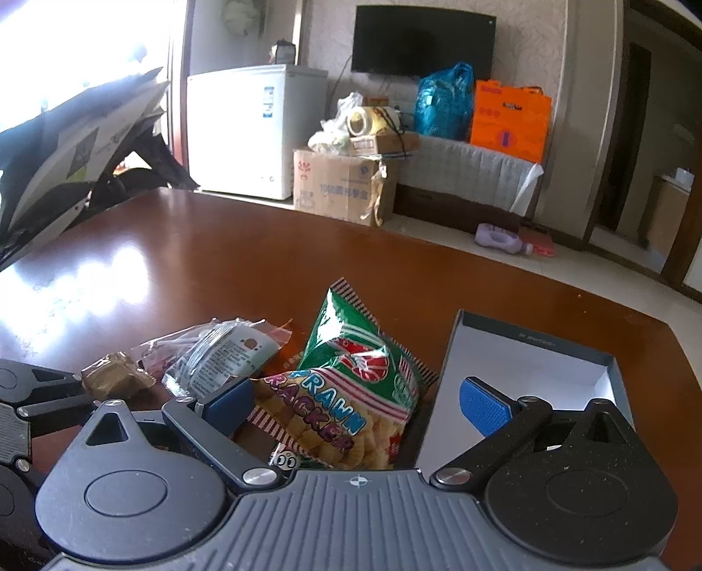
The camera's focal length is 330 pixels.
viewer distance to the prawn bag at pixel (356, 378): 16.7 centimeters.
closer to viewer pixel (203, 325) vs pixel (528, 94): Pixel (203, 325).
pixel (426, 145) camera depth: 163.5 centimeters.
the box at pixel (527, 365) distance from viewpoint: 27.4 centimeters.
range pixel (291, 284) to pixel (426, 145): 157.3 centimeters.
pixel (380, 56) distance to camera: 175.6 centimeters.
